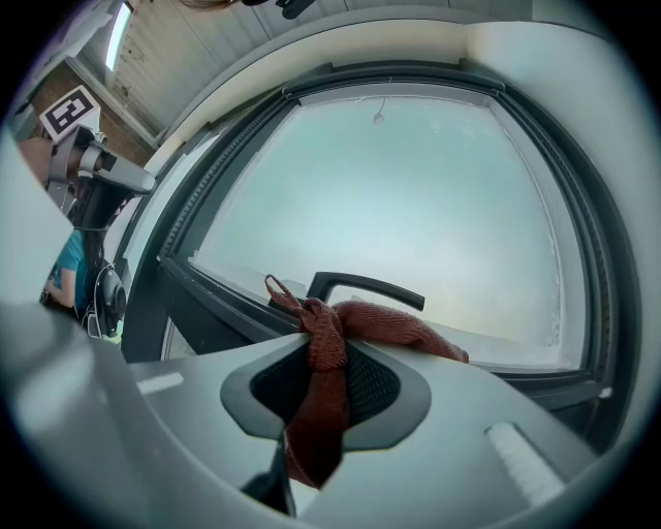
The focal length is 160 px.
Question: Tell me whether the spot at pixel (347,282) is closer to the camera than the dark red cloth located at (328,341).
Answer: Nope.

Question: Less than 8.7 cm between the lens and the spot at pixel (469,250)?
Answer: Nope.

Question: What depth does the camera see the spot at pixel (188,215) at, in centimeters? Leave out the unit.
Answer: 30.9

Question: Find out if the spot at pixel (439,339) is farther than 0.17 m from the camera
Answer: Nope.

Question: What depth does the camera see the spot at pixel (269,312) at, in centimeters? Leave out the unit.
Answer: 16.0

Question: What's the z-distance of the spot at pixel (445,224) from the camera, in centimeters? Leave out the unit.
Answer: 19.5

